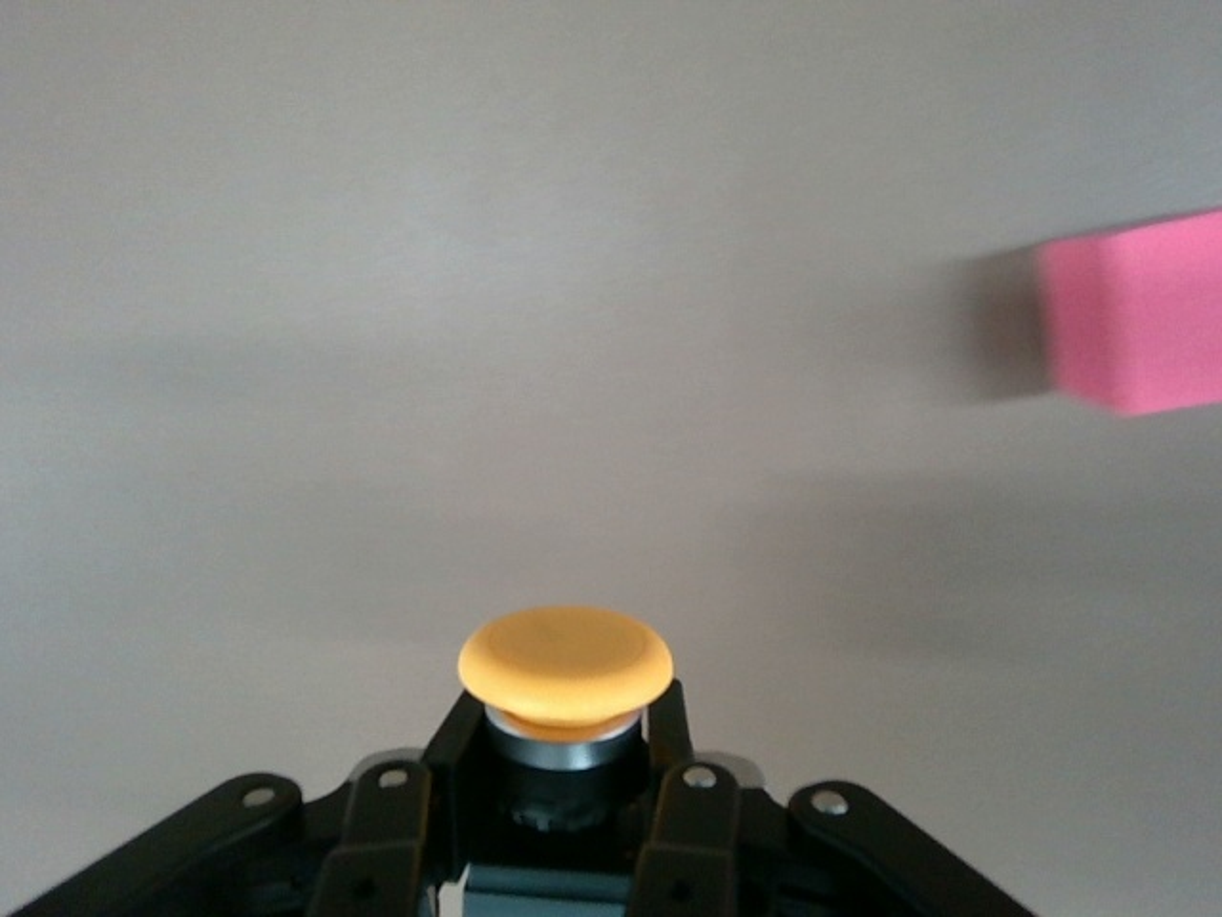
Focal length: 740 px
**Question:** Exceeds 90 mm in width: the tiny orange-capped push-button?
A) No
B) Yes
**Answer:** A

